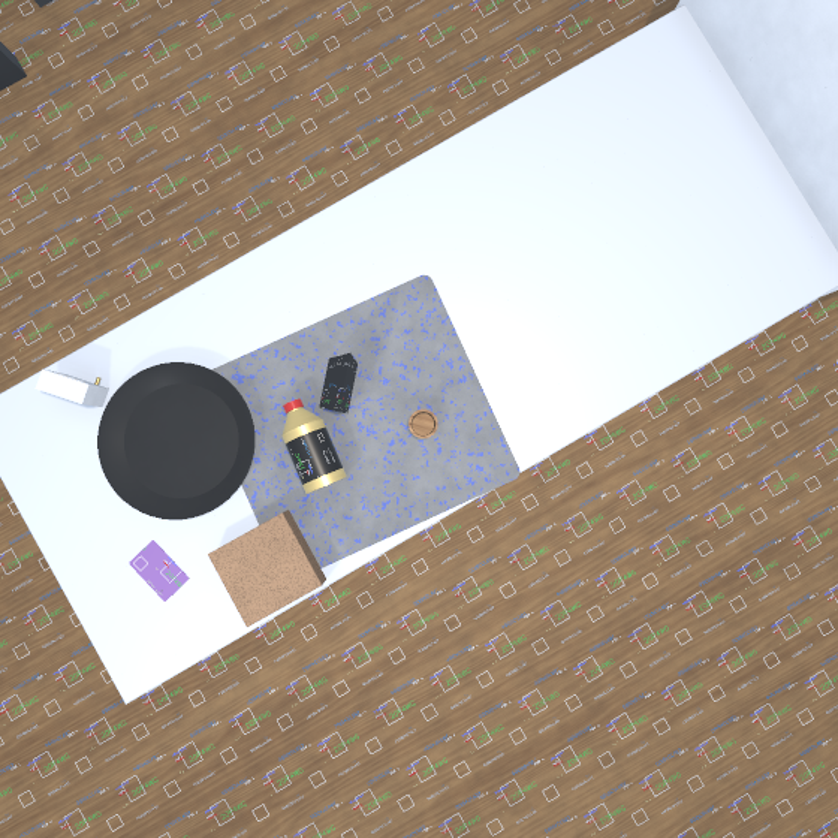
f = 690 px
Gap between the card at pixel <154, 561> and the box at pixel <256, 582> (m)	0.062
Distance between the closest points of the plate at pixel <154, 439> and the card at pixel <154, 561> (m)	0.051
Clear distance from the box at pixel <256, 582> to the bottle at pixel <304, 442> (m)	0.043
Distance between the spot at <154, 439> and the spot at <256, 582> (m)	0.285
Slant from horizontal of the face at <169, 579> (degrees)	0
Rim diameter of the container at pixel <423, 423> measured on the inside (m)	0.039
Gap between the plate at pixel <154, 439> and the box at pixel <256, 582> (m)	0.056
